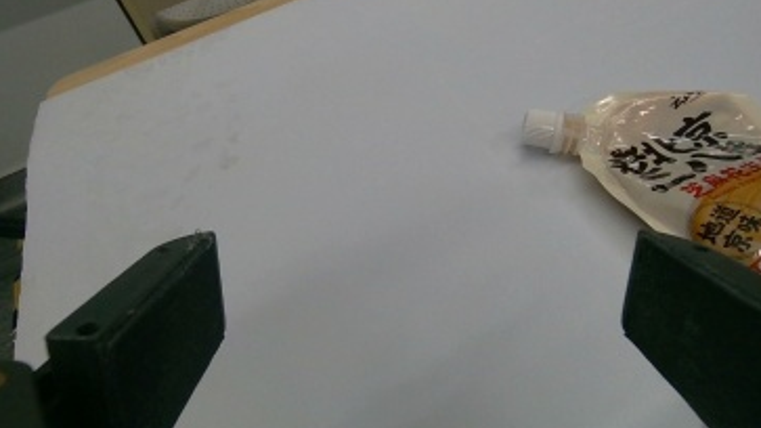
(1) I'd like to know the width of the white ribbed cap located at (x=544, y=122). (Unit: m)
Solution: About 0.017 m.
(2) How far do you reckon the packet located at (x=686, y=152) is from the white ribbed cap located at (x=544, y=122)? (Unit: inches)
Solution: About 2.5 in.
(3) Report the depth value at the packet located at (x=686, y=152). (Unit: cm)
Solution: About 20.1 cm.
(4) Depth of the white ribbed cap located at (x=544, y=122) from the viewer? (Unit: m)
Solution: About 0.213 m.
